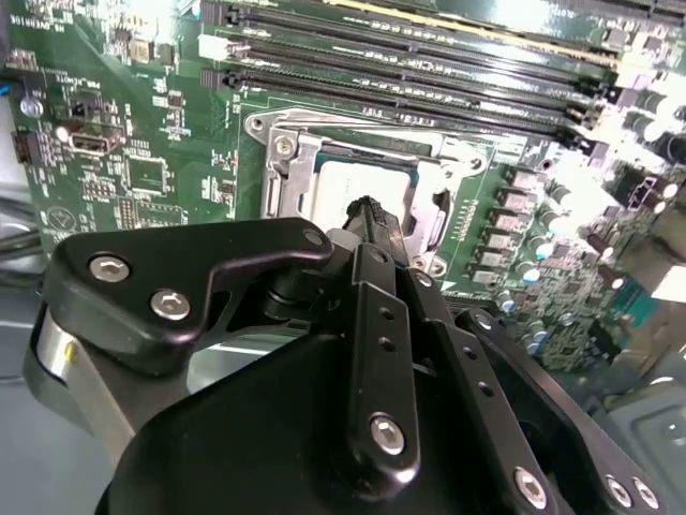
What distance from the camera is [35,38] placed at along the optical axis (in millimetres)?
155

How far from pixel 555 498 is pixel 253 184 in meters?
0.16

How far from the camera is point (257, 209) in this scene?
195mm

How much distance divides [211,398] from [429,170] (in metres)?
0.13

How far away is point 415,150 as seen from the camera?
18.1 centimetres

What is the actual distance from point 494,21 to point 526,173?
0.06 m

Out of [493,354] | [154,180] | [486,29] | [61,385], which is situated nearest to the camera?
[61,385]

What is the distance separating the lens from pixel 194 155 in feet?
0.59

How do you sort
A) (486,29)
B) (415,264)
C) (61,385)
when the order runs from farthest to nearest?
(415,264) > (486,29) > (61,385)

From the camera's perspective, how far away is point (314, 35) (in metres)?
0.15

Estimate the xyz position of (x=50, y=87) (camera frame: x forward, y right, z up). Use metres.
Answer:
(0.164, -0.114, 0.065)

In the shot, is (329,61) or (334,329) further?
(329,61)

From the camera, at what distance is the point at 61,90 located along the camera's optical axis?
0.541ft

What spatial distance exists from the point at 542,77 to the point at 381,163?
71 mm

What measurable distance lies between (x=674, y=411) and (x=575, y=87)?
149mm

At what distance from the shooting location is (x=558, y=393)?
10.5cm

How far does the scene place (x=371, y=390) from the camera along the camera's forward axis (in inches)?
2.79

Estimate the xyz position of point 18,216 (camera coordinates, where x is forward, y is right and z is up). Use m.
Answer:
(0.209, -0.160, 0.019)

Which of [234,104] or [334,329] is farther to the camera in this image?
[234,104]

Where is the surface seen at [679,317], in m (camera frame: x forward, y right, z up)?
(0.205, 0.165, -0.031)

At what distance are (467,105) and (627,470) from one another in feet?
0.44

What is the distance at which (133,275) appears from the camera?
75 mm

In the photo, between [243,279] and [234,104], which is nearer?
[243,279]
